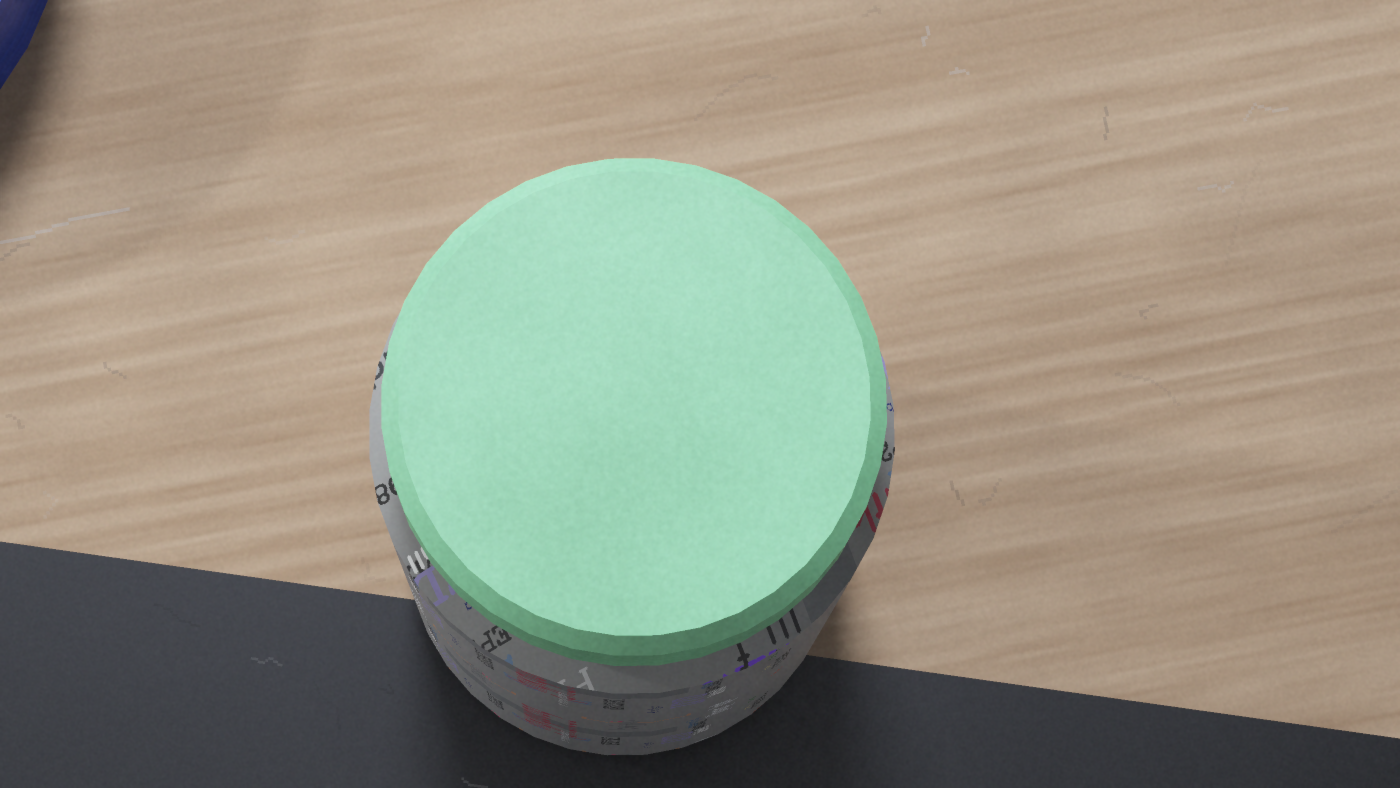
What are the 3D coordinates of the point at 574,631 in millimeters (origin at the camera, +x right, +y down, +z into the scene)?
(-14, 26, 384)

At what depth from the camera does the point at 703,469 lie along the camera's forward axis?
38.8cm

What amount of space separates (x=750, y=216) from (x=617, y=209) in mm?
15

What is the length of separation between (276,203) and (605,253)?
13.1cm

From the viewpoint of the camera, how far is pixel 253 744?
0.497 metres

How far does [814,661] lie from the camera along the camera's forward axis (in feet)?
1.646

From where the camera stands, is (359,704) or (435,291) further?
(359,704)

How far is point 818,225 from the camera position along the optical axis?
20.22 inches

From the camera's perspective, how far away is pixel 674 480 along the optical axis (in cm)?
38.7

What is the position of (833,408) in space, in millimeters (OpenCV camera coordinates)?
(15, 2, 390)

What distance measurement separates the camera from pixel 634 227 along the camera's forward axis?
1.288ft

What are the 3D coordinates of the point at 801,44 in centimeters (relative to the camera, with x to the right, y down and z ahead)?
(1.5, -5.2, 51.9)

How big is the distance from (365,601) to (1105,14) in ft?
0.461

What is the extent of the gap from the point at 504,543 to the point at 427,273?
32 millimetres

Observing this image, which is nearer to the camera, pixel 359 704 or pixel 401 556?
pixel 401 556

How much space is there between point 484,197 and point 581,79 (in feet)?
0.075

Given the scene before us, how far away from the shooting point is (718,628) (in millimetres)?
385

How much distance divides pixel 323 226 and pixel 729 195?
0.131 m

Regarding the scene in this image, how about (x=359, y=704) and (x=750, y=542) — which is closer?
(x=750, y=542)

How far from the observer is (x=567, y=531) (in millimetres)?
386

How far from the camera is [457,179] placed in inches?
20.20
